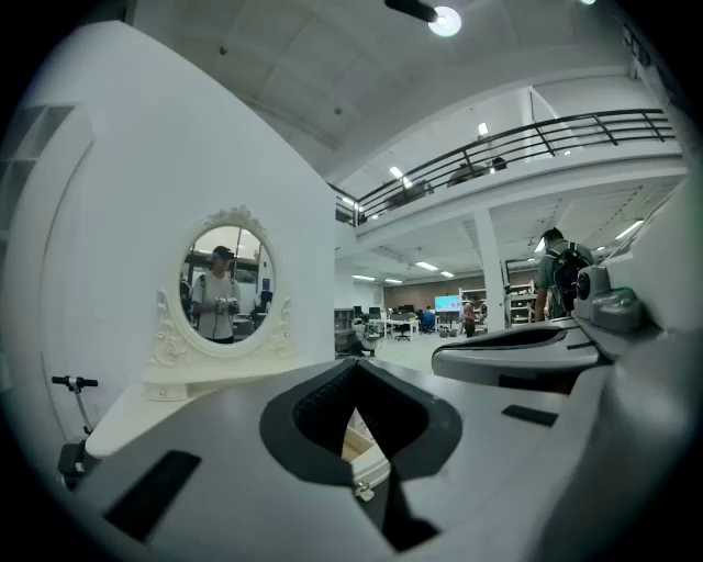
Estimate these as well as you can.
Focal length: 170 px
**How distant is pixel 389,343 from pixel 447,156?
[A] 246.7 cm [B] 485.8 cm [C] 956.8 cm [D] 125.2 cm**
[B] 485.8 cm

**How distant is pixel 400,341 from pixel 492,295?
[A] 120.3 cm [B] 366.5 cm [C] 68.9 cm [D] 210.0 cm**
[B] 366.5 cm

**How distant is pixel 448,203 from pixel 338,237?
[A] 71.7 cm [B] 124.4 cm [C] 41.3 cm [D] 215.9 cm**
[D] 215.9 cm

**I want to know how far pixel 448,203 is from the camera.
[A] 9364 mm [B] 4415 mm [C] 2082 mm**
[C] 2082 mm

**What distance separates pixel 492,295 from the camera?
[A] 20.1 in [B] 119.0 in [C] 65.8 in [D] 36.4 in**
[C] 65.8 in

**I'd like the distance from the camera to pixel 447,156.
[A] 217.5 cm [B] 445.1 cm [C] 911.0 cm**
[A] 217.5 cm

